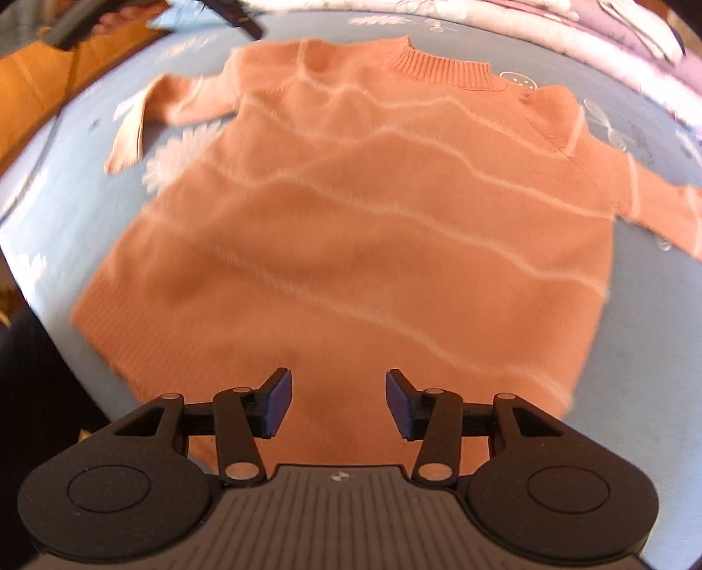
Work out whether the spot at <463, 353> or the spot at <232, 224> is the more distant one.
The spot at <232, 224>
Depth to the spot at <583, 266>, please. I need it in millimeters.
230mm
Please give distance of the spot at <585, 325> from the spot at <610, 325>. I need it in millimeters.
38mm
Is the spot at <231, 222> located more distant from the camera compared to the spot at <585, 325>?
Yes
